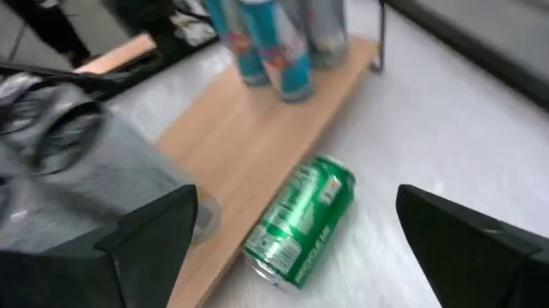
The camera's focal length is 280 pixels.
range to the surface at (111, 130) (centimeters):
16.5
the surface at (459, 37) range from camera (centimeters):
36.3
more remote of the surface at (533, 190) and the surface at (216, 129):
surface at (216, 129)
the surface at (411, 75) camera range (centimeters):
37.0
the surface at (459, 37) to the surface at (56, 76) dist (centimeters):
63.7
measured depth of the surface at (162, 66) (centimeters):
54.3
